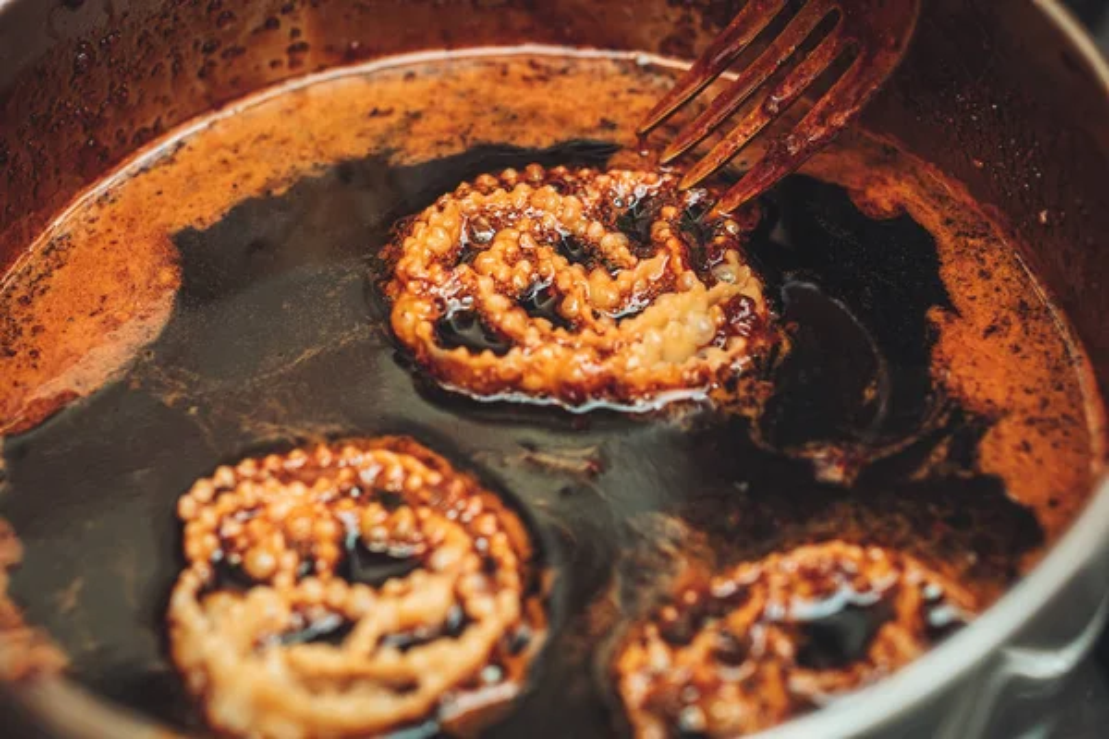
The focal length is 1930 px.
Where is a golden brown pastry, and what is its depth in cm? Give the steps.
Position in the image: (579, 290)
Endpoints: (390, 279), (764, 302)
Apparent size = sqrt((764 - 390)**2 + (302 - 279)**2) = 375 px
Real size ~ 7.2 cm
Distance from the camera = focal length * real size / apparent size = 1930 * 7.2 / 375 = 37.1 cm
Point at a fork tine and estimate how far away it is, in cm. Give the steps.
Position in the image: (769, 108)
Endpoints: (682, 187), (841, 36)
Apparent size = sqrt((841 - 682)**2 + (187 - 36)**2) = 219 px
Real size ~ 4.4 cm
Distance from the camera = focal length * real size / apparent size = 1930 * 4.4 / 219 = 38.8 cm
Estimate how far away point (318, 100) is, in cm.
43.4
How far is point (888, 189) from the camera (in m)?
0.407
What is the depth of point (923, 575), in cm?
33.3
